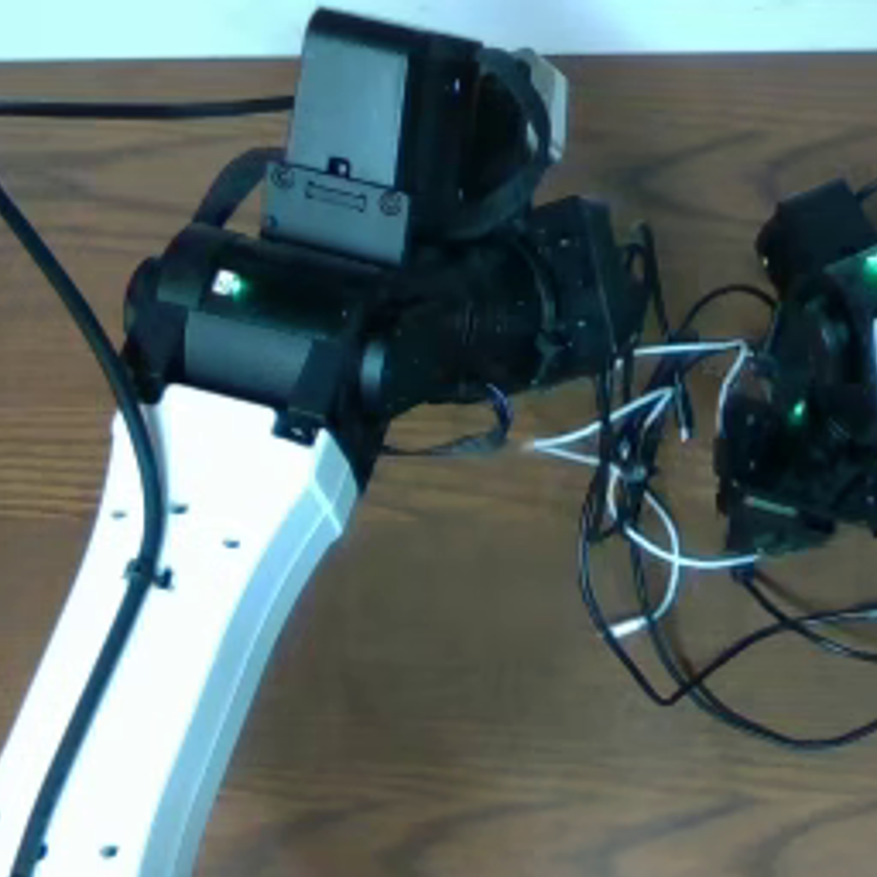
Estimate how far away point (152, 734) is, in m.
0.431
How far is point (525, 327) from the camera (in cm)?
60.6
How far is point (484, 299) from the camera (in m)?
0.581
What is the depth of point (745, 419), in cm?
87.3
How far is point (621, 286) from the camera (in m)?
0.694
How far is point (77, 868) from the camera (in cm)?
41.8
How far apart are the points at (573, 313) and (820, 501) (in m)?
0.283
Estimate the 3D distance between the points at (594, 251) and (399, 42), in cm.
13.1
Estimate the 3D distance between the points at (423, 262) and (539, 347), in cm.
7.6
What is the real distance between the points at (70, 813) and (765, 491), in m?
0.500
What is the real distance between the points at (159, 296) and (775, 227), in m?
0.424
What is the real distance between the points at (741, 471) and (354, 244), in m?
0.371
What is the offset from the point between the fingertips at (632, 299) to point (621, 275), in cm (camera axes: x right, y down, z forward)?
-0.4, -0.6, -2.4
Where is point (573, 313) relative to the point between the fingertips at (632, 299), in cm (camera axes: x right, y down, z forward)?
-2.2, 2.5, -9.9
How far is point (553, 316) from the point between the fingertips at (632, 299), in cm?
10.6
